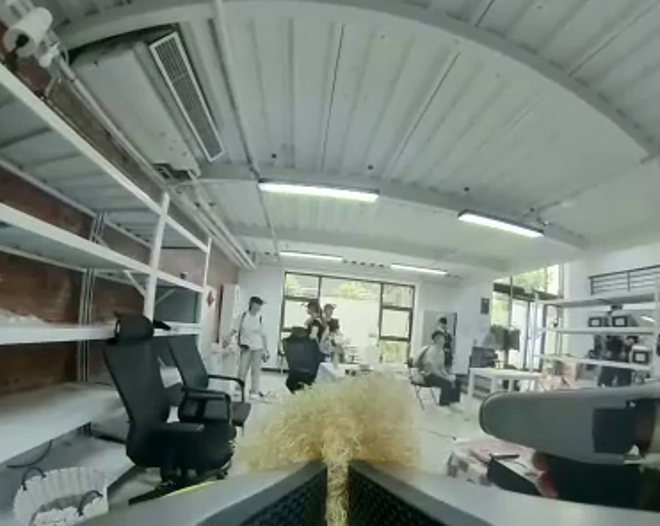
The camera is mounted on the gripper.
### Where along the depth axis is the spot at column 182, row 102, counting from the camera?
Somewhere near 172.9 centimeters.

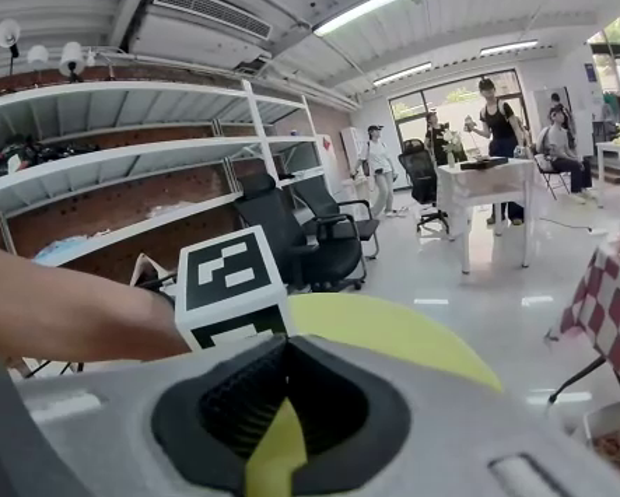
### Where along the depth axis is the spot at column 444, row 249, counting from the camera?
Somewhere near 200.4 centimeters.

